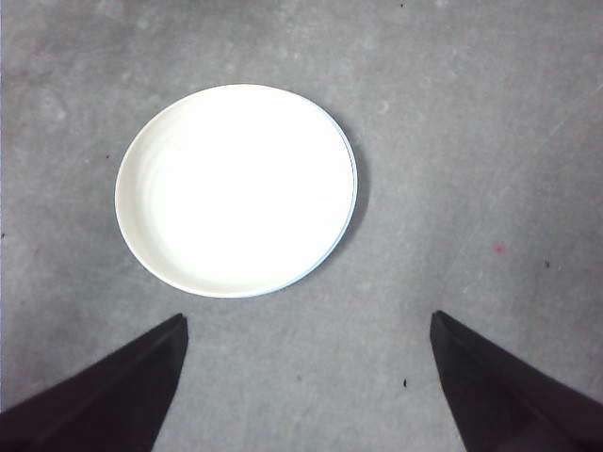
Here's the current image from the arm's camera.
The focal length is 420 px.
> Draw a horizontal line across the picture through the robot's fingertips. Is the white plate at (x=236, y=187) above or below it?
Above
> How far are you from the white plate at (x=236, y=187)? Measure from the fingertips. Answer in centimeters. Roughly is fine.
Approximately 28 cm
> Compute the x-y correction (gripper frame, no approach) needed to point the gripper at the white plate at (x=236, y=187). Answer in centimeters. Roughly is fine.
7 cm left; 4 cm down
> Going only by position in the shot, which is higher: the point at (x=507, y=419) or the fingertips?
The fingertips
